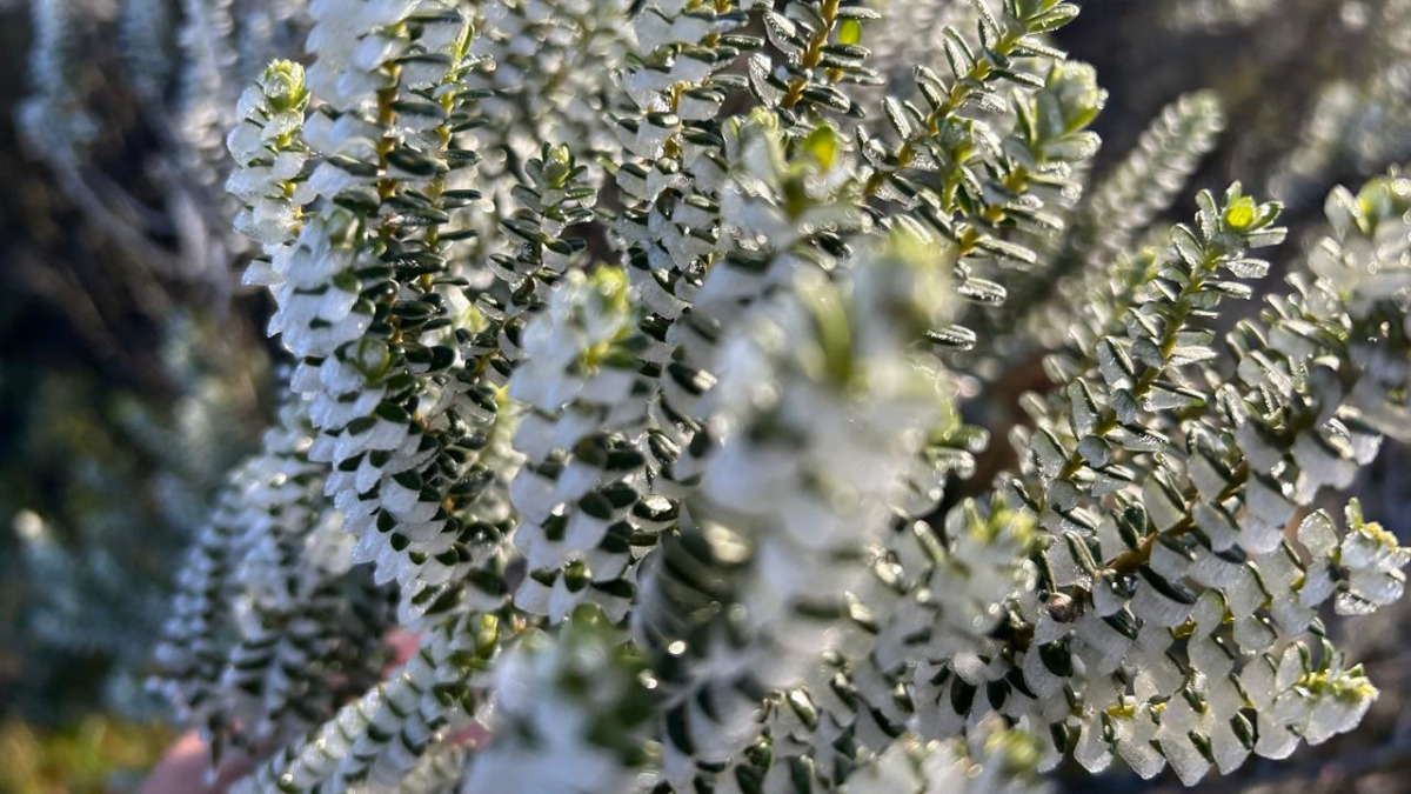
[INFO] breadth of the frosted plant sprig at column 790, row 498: 1.7 centimeters.
